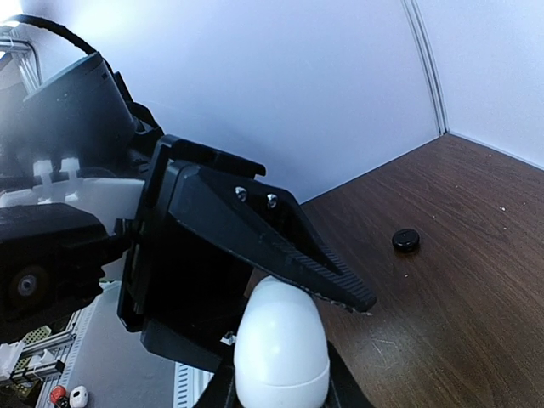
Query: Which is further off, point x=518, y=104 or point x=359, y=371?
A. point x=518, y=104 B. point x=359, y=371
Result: A. point x=518, y=104
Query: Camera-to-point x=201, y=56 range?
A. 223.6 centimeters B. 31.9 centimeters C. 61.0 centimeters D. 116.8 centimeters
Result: C. 61.0 centimeters
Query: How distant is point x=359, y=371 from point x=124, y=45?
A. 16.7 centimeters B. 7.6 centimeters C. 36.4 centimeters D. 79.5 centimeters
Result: D. 79.5 centimeters
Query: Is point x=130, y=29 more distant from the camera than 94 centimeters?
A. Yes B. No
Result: B. No
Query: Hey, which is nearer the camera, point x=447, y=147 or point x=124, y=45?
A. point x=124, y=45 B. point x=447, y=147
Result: A. point x=124, y=45
